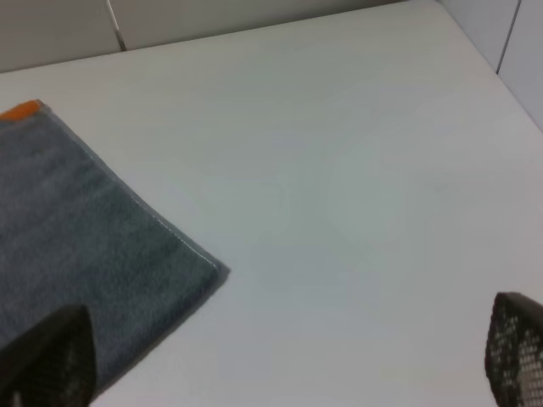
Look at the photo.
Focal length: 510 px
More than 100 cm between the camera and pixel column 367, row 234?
No.
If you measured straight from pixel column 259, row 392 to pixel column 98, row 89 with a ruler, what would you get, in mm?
Straight line: 415 mm.
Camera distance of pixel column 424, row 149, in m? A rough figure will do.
I'd say 0.49 m.
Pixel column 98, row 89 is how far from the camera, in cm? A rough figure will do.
I'd say 61 cm.
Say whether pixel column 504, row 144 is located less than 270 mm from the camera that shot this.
No.
